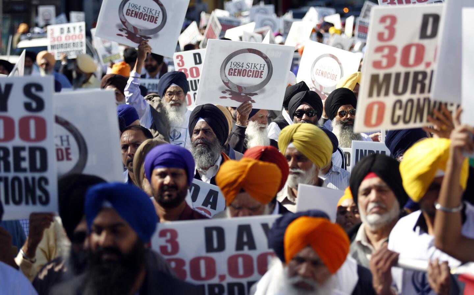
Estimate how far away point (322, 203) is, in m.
7.988
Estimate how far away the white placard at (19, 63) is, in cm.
993.0
